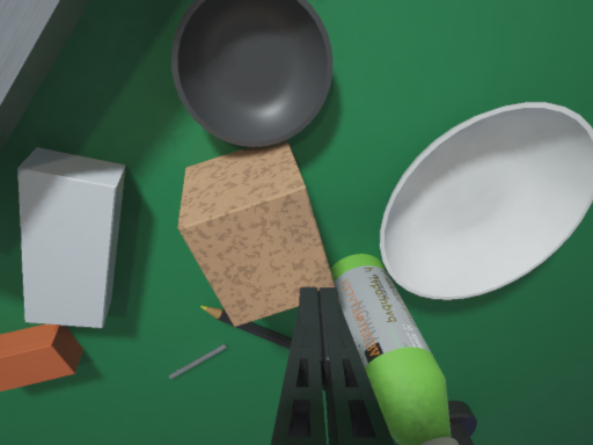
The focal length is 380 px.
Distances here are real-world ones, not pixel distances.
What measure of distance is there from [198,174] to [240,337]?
0.573 ft

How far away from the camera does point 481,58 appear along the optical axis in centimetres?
23.9

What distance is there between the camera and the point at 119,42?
200 millimetres

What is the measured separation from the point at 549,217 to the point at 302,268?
210 millimetres

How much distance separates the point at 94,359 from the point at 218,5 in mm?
297

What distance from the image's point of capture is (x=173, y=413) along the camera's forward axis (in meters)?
0.391

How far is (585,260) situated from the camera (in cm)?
36.9

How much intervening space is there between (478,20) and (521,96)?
6.5 cm

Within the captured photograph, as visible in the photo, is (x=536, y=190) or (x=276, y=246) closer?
(x=276, y=246)

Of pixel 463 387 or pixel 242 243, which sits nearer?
pixel 242 243

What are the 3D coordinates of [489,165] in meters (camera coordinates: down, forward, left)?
(-0.042, 0.281, -0.142)

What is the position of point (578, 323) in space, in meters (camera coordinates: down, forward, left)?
(0.114, 0.431, -0.317)

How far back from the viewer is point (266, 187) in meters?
0.198

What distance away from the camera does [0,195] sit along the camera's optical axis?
0.235m

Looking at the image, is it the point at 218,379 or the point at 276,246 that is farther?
the point at 218,379

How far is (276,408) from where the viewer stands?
42.0cm

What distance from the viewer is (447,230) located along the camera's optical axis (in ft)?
1.018
